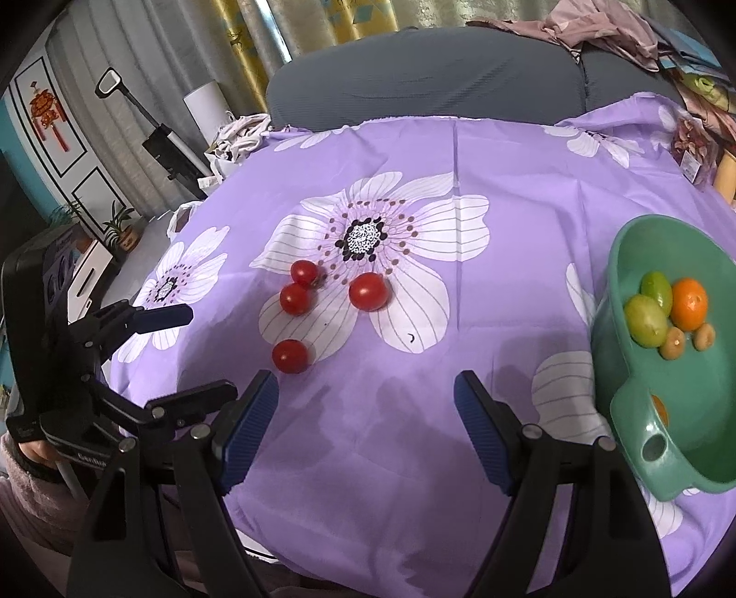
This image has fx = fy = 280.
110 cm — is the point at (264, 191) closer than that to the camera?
yes

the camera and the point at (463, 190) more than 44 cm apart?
no

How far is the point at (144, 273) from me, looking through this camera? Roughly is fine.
approx. 128 cm

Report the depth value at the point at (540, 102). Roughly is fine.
approx. 38 cm

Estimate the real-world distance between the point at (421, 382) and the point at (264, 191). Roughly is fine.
approx. 40 cm

